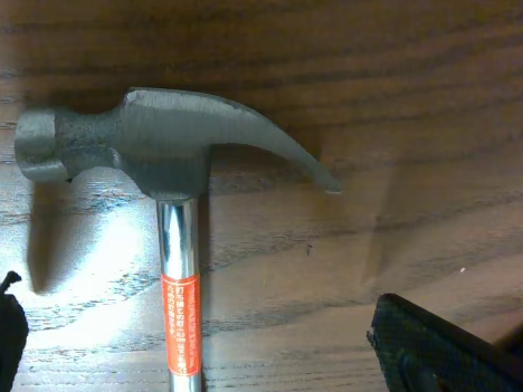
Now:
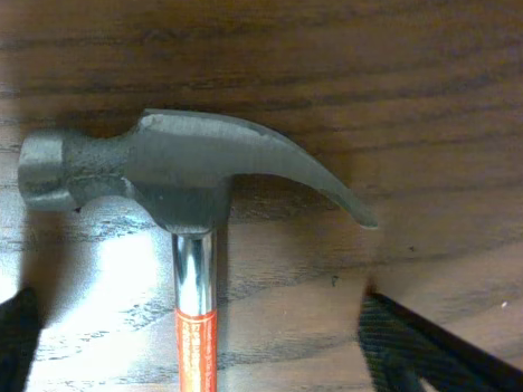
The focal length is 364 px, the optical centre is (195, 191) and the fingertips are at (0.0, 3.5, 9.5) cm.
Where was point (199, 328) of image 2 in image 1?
[183, 291]
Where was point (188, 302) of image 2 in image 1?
[172, 266]
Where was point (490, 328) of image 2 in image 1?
[451, 293]
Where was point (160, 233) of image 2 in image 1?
[146, 205]
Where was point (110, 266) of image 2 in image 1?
[100, 237]
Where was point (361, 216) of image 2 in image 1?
[327, 184]
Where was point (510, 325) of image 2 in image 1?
[468, 290]
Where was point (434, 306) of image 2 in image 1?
[400, 273]
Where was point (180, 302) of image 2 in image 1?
[165, 267]
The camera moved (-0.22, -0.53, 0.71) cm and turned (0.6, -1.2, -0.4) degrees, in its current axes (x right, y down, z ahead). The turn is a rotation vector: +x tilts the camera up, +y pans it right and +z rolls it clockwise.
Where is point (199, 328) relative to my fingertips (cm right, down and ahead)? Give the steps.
Match in image 1: (183, 291)
Lens distortion: small
Without the rotation = (183, 291) rotated by (-0.6, 1.2, 0.4) degrees = (190, 295)
Shift in y = 295 − 328 = -33 px
Pixels from centre = 295 − 191 = 104 px
Depth = (focal length × move down − pixels from centre × move ahead) ÷ shift = (364 × (-0.53) − 104 × 0.71) ÷ (-33) = (-192.92 − 73.84) ÷ (-33) = -266.76 ÷ (-33) = 8.1 cm
Right of the camera = (x − centre x) × depth ÷ focal length = (199 − 195) × 8.1 ÷ 364 = 0.1 cm
Down from the camera = (y − centre y) × depth ÷ focal length = (328 − 191) × 8.1 ÷ 364 = 3.0 cm
Offset = (right, down, depth) − fingertips = (0.1, 3.0, 8.1) − (0.0, 3.5, 9.5) = (0.1, -0.5, -1.4) cm
Between the fingers? yes
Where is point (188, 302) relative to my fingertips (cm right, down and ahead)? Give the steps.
Match in image 1: (172, 266)
Lens distortion: small
Without the rotation = (172, 266) rotated by (-0.6, 1.2, 0.4) degrees = (179, 270)
Shift in y = 270 − 302 = -32 px
Pixels from centre = 270 − 191 = 79 px
Depth = (focal length × move down − pixels from centre × move ahead) ÷ shift = (364 × (-0.53) − 79 × 0.71) ÷ (-32) = (-192.92 − 56.09) ÷ (-32) = -249.01 ÷ (-32) = 7.8 cm
Right of the camera = (x − centre x) × depth ÷ focal length = (188 − 195) × 7.8 ÷ 364 = -0.1 cm
Down from the camera = (y − centre y) × depth ÷ focal length = (302 − 191) × 7.8 ÷ 364 = 2.4 cm
Offset = (right, down, depth) − fingertips = (-0.1, 2.4, 7.8) − (0.0, 3.5, 9.5) = (-0.1, -1.1, -1.7) cm
Between the fingers? maybe
